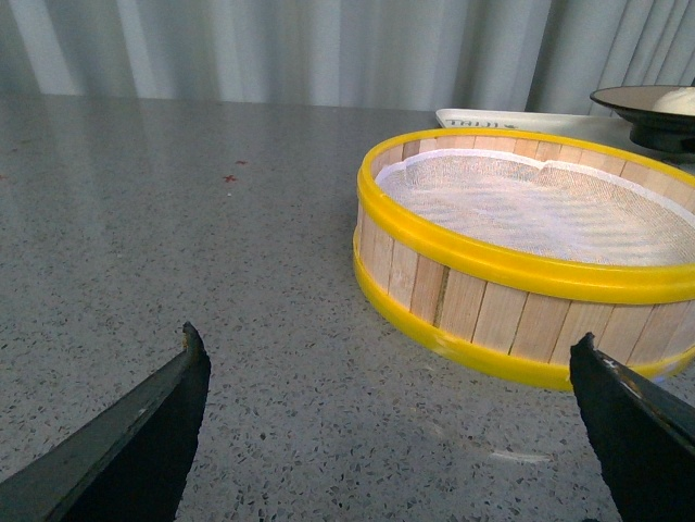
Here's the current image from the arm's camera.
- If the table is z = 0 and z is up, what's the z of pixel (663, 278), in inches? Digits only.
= 2.5
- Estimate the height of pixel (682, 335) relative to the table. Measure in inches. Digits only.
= 1.1
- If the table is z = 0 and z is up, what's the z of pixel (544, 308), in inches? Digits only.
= 1.8
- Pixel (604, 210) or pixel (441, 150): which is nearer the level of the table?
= pixel (604, 210)
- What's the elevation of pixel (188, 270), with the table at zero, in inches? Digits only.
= 0.0
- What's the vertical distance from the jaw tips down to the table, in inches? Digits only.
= 3.3
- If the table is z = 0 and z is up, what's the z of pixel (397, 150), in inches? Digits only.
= 2.3
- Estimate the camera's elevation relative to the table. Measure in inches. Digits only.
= 6.1
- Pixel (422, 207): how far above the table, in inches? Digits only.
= 1.1
